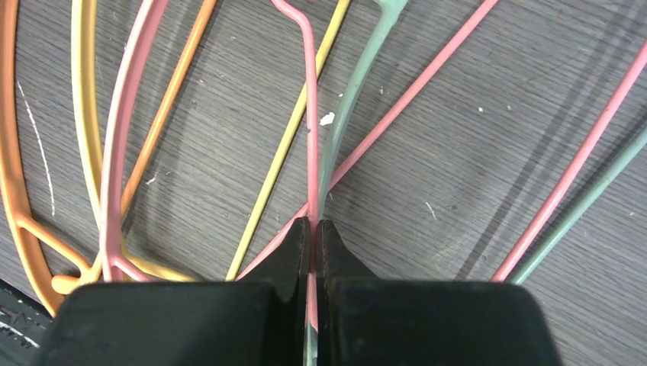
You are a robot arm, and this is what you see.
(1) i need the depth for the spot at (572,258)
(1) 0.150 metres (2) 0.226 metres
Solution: 1
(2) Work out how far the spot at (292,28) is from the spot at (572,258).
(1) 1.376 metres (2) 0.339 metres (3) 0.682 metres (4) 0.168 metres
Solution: 4
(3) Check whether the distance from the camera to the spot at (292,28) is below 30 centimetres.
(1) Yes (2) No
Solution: 1
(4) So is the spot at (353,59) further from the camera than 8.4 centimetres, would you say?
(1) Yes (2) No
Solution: 1
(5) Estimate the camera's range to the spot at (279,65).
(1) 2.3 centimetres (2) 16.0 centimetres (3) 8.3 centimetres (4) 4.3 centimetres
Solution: 2
